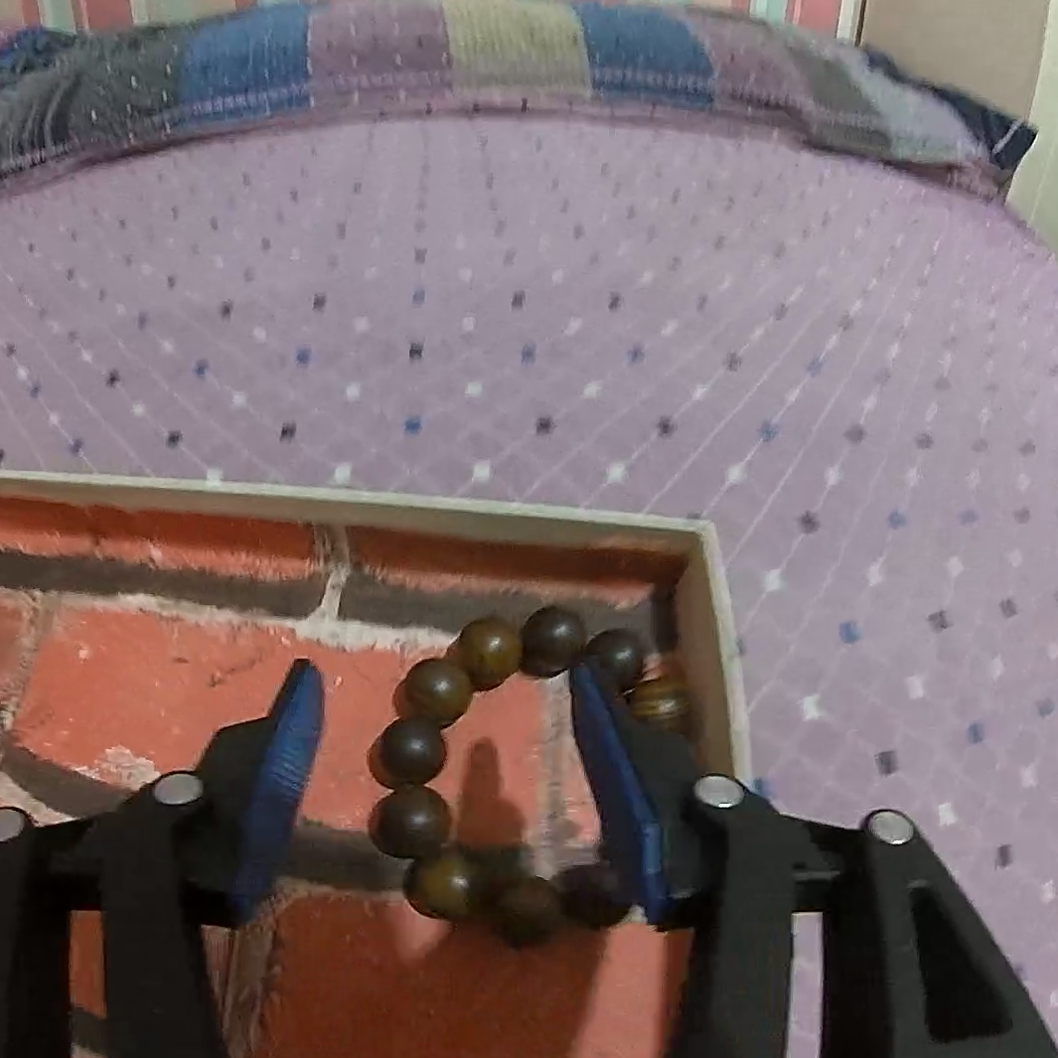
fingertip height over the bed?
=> 2.0 inches
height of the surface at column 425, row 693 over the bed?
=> 0.6 inches
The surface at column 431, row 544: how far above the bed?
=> 0.6 inches
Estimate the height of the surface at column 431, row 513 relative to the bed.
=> 1.1 inches
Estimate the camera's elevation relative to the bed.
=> 6.9 inches
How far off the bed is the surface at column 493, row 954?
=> 0.0 inches
